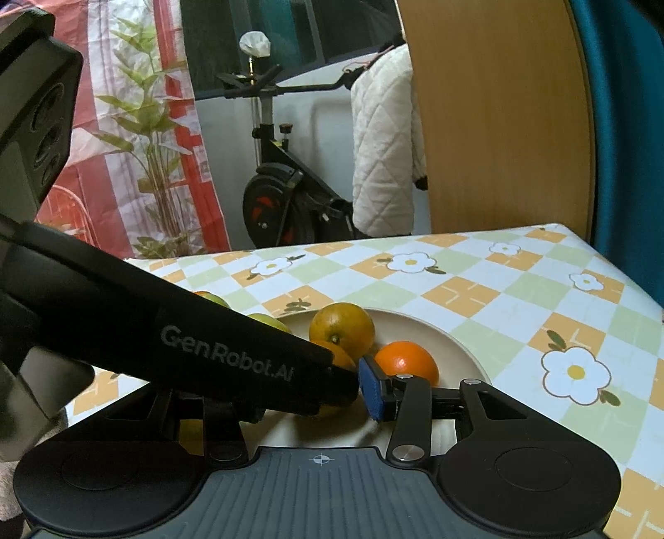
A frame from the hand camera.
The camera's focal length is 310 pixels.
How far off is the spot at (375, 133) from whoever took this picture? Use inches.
The depth is 25.5in.
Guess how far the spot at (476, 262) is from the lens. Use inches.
Estimated at 12.1in.
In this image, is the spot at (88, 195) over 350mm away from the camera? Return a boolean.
true
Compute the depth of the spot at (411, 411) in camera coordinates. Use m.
0.075m or so.
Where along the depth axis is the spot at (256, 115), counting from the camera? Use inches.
I'd say 57.4in.
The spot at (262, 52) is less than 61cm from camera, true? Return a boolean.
false
